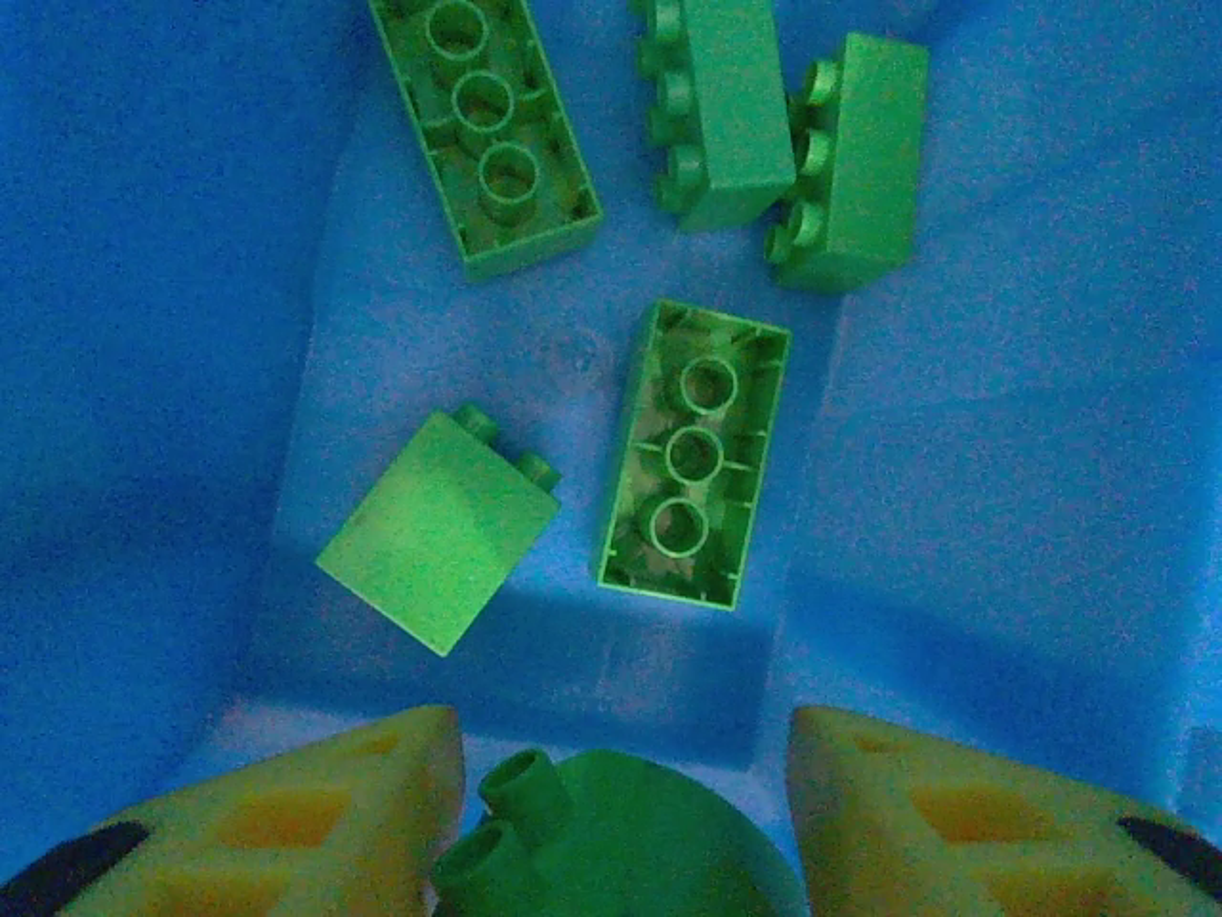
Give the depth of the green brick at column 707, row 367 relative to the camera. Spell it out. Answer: Seventeen centimetres
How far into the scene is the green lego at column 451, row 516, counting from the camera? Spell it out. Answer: Fifteen centimetres
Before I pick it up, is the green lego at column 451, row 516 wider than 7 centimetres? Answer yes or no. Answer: No
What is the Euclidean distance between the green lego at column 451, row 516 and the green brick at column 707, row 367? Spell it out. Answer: Seven centimetres
